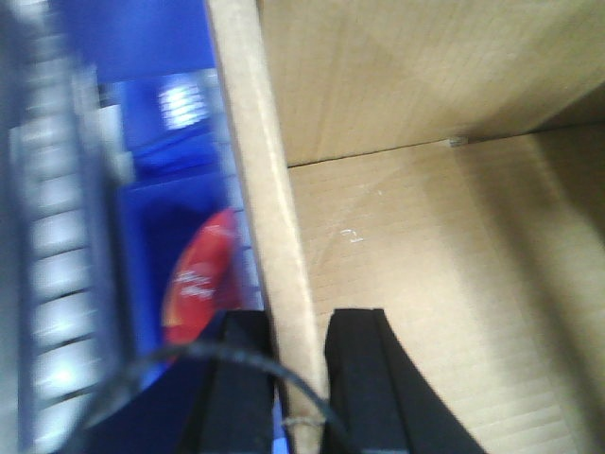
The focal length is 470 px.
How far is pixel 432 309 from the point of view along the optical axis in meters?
0.303

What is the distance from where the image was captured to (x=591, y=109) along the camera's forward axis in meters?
0.350

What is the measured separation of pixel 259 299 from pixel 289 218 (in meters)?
0.281

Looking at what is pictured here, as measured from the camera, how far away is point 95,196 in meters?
0.409

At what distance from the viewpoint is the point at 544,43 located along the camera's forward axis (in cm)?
26.2

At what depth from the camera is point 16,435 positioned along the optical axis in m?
0.305

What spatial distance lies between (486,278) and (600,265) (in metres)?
0.083

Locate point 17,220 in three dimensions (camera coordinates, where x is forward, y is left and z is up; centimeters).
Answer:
(37.1, 21.5, -1.1)

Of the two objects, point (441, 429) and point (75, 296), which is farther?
point (75, 296)

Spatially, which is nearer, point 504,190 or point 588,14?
point 588,14

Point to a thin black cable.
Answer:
[190,355]

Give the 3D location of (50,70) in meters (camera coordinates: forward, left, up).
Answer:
(0.481, 0.245, 0.139)

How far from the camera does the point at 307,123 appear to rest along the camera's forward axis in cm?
28.8

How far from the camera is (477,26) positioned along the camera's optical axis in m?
0.238

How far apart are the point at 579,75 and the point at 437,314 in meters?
0.178

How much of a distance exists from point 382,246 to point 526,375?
0.117m

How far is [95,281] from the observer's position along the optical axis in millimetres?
365

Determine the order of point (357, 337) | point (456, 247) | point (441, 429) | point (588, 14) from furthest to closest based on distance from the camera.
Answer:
point (456, 247) → point (588, 14) → point (357, 337) → point (441, 429)
